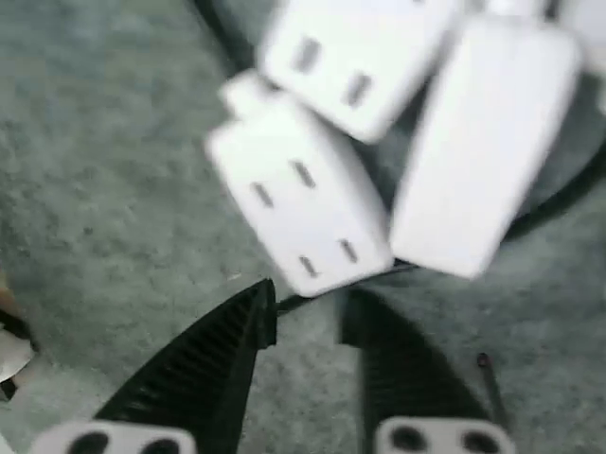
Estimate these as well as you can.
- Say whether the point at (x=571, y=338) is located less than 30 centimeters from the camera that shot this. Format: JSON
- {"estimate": true}
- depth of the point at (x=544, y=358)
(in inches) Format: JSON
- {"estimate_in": 5.3}
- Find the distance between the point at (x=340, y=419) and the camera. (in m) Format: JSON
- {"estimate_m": 0.177}
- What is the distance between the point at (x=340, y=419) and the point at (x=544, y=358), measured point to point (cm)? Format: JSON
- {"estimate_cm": 8.4}
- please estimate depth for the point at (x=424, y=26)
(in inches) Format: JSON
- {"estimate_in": 3.2}
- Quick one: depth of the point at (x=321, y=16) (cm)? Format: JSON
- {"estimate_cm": 8.6}
